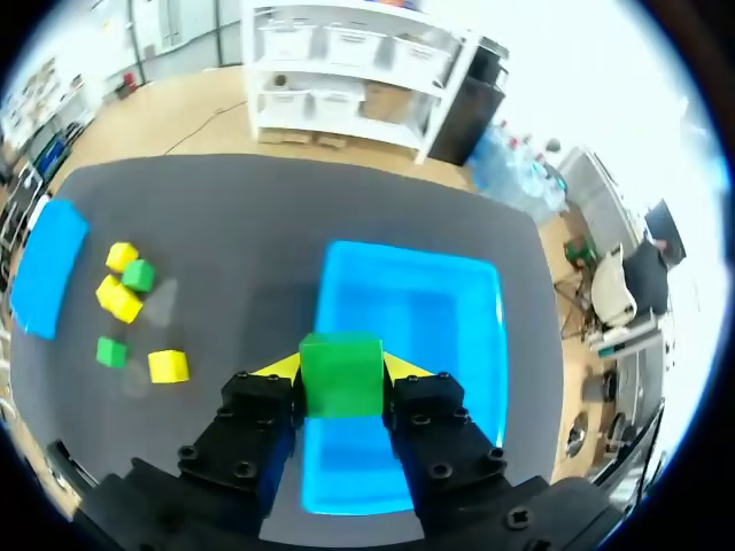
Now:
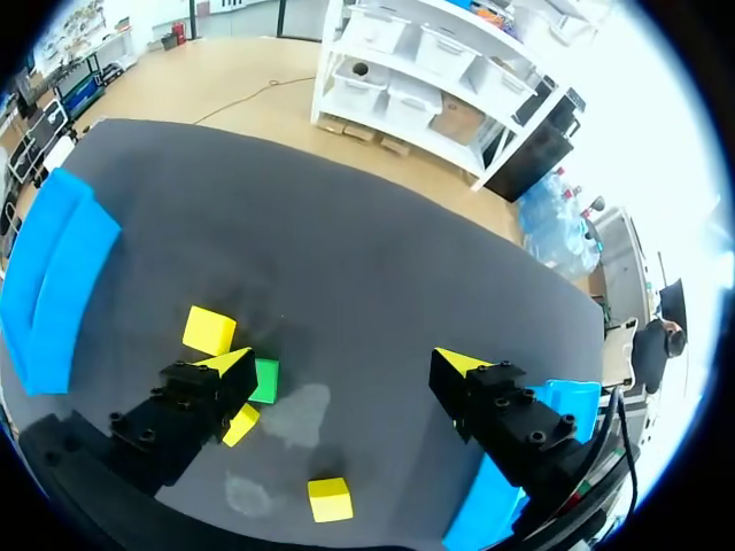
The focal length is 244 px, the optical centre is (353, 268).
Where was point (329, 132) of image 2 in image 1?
[270, 144]
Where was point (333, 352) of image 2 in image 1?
[183, 259]
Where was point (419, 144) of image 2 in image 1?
[354, 133]
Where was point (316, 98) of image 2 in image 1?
[252, 116]
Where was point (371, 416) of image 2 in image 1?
[202, 299]
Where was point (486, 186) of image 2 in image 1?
[430, 156]
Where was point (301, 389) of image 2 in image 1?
[165, 284]
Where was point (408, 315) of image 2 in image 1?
[231, 228]
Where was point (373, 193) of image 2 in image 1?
[222, 165]
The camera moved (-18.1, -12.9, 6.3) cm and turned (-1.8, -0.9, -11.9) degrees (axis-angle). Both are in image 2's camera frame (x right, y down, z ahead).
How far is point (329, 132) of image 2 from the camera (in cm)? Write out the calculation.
In image 1: (270, 144)
Lens distortion: too large to triangulate
Estimated depth ≈ 126.0 cm
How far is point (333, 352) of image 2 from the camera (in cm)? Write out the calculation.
In image 1: (183, 259)
Lens distortion: too large to triangulate
Estimated depth ≈ 18.5 cm
